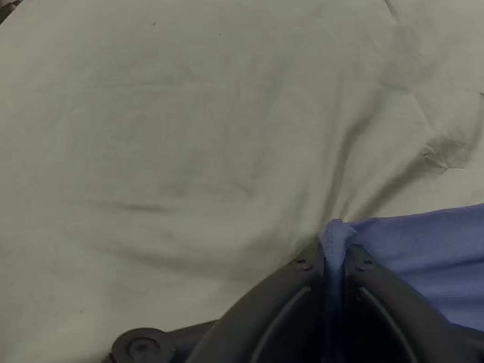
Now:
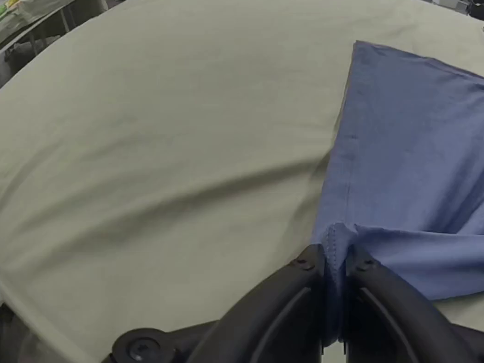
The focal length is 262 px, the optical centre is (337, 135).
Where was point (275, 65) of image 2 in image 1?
[115, 55]
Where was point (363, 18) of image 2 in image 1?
out of view
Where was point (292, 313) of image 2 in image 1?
on the gripper
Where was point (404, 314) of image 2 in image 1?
on the gripper
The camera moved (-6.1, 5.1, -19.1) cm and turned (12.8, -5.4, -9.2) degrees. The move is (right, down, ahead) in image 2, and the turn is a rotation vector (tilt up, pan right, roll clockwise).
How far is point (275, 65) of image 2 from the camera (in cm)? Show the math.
Same point in image 1: (115, 55)
Lens distortion: too large to triangulate
Depth ≈ 37.4 cm
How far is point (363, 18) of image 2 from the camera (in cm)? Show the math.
Same point in image 1: out of view, so can't triangulate
Depth ≈ 59.8 cm
